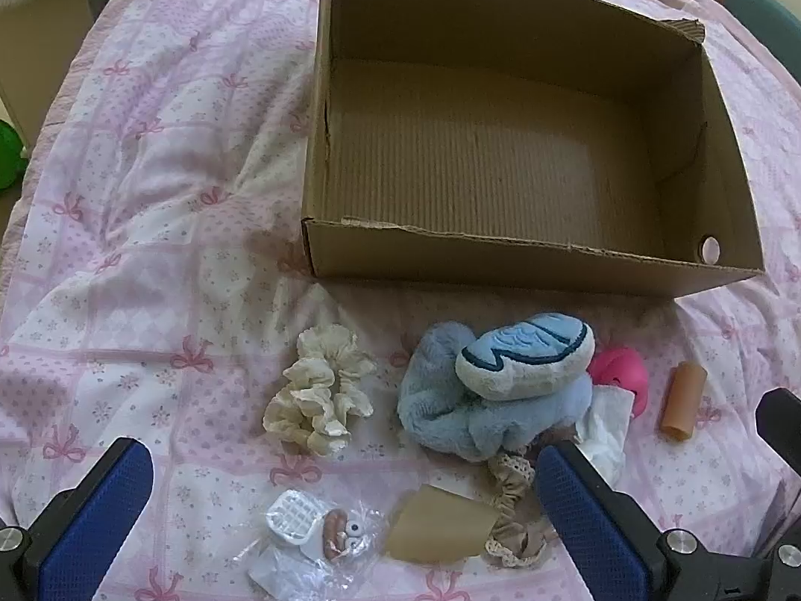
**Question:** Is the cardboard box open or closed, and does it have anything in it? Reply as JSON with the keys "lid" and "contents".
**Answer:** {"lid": "open", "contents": "empty"}

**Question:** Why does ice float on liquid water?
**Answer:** Water expands as it freezes, so ice is less dense than liquid water.

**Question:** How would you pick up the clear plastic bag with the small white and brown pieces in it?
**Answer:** Gently pinch a loose edge.

**Question:** Guess how far the thing seen at (498,389) is from the lens. (in centimetres)
**Answer:** Maybe 18.2 cm.

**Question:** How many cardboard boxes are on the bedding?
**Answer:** Just one

